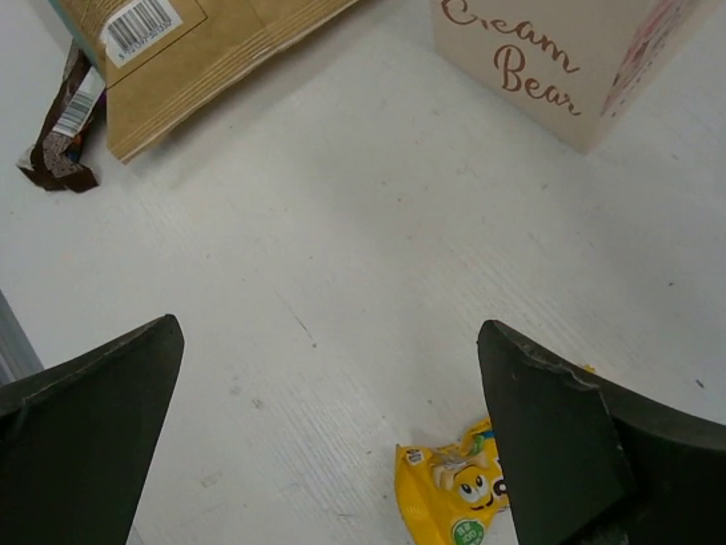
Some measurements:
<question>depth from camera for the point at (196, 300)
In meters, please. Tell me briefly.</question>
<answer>The point at (196, 300) has a depth from the camera of 0.324 m.</answer>
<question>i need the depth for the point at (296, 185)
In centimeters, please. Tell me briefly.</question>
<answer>From where the picture was taken, the point at (296, 185) is about 32.3 cm away.</answer>
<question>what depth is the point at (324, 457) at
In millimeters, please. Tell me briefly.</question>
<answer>The point at (324, 457) has a depth from the camera of 291 mm.</answer>
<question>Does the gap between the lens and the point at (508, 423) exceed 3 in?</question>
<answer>Yes.</answer>
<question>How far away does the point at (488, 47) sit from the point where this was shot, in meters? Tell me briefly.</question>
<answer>Relative to the camera, the point at (488, 47) sits at a depth of 0.277 m.</answer>
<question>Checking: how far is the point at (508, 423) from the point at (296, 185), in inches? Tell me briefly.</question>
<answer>Measured in 3D, the distance from the point at (508, 423) to the point at (296, 185) is 9.1 in.</answer>
